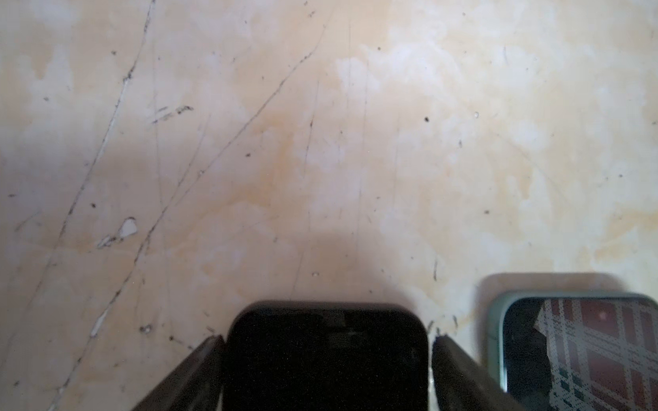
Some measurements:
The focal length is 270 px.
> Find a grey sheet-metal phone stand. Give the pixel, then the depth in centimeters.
can't see any grey sheet-metal phone stand
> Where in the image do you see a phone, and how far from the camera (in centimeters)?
(325, 376), 9.4 centimeters
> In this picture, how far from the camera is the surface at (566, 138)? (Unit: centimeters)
12.3
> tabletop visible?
yes
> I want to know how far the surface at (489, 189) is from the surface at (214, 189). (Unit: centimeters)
11.6
